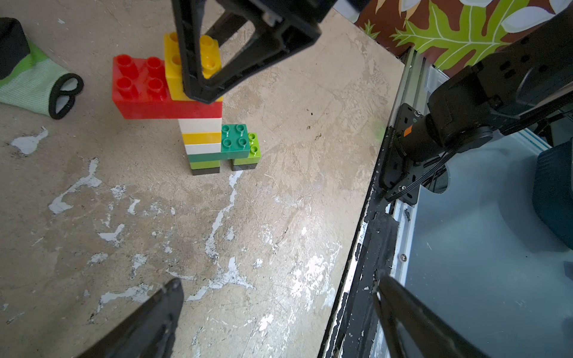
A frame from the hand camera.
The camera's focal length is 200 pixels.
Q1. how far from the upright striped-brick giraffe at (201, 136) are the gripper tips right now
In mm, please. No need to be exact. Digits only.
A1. 132

